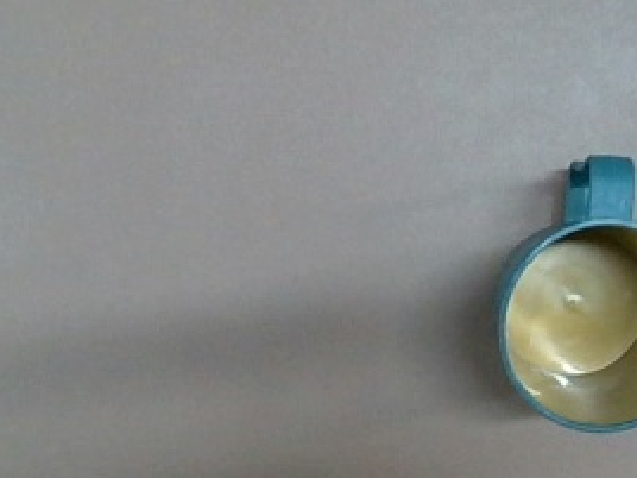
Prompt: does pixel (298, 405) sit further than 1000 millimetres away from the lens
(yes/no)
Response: No

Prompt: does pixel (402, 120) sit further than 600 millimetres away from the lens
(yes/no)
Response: No

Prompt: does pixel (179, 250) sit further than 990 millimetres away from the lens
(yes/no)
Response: No

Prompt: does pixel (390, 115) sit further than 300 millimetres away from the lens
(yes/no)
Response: Yes

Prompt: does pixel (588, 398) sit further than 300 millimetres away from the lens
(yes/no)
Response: Yes

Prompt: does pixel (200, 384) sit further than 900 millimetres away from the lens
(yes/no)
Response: No

